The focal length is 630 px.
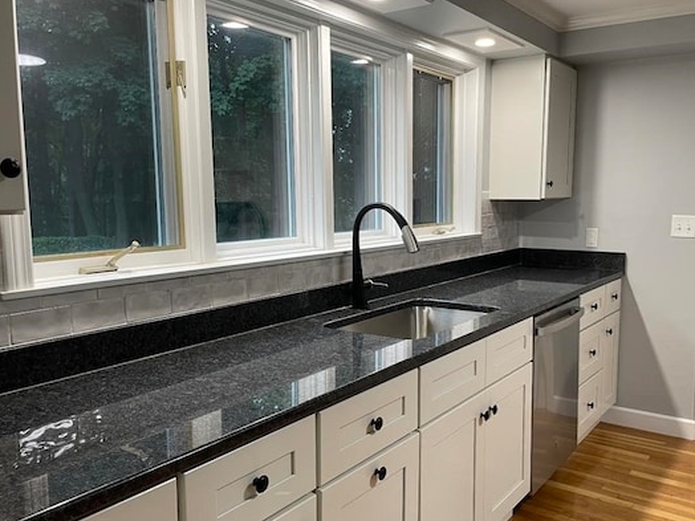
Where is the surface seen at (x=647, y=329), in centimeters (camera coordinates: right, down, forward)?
(175, 40, 355)

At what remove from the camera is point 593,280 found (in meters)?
3.21

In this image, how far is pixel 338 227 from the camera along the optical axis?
2723 millimetres

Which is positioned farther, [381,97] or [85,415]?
[381,97]

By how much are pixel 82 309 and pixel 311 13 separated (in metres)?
1.35

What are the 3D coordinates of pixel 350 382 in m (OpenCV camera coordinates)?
(0.01, 0.30, 1.53)

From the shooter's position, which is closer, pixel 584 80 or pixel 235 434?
pixel 235 434

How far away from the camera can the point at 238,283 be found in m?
2.08

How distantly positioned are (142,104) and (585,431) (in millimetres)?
2639

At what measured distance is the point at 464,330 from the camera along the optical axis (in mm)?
2068

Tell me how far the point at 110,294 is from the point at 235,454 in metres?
0.69

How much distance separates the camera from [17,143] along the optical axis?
118 centimetres

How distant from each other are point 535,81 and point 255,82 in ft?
5.71

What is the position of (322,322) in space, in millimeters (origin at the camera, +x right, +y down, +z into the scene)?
(-86, 222, 2220)

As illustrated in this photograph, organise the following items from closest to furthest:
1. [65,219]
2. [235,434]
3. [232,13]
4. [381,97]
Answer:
[235,434] → [65,219] → [232,13] → [381,97]

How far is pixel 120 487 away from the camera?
102cm

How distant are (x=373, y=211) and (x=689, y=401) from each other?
215 centimetres

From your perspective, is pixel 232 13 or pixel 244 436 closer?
pixel 244 436

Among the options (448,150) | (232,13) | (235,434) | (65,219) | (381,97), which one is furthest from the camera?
(448,150)

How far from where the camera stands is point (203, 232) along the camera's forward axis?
201 cm

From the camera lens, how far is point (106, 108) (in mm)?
1820

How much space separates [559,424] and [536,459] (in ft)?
0.80

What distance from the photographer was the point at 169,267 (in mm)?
1924
